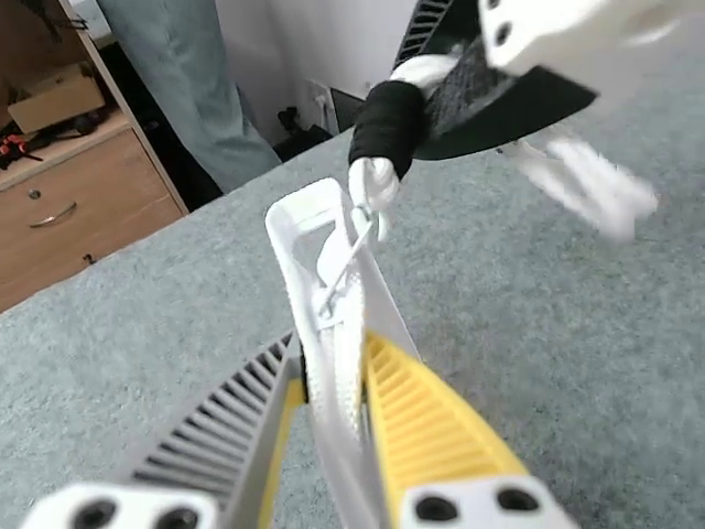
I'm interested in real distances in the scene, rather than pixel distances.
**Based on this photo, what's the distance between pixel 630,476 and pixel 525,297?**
5.7 inches

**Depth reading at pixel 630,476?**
11.0 inches

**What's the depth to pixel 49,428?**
15.9 inches

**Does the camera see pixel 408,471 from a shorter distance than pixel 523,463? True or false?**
True

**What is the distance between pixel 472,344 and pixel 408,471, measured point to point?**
11.7 inches

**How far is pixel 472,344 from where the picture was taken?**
14.6 inches

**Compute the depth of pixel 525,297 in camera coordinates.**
15.4 inches

